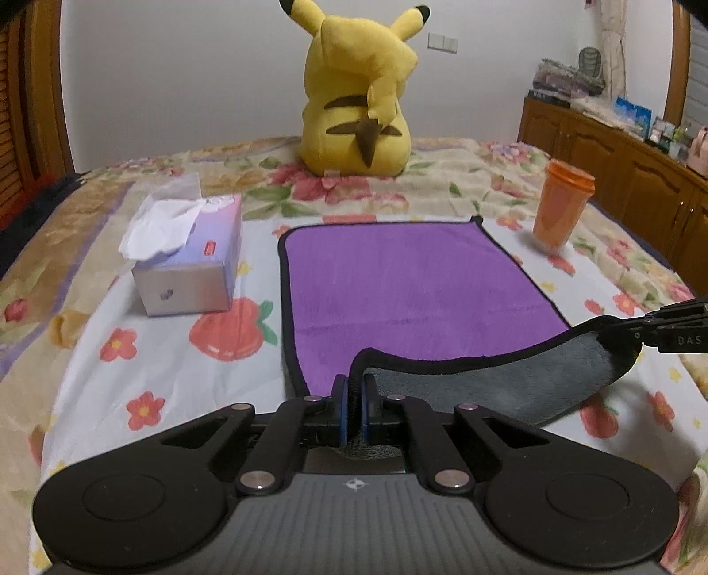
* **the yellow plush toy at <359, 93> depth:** 21.0 inches
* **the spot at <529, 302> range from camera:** 12.9 inches
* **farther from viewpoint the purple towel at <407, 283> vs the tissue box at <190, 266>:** The purple towel
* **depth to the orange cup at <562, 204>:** 14.8 inches
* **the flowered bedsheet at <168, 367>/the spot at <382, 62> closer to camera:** The flowered bedsheet at <168, 367>
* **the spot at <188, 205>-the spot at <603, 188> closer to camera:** The spot at <188, 205>
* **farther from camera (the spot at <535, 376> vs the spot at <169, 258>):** The spot at <169, 258>
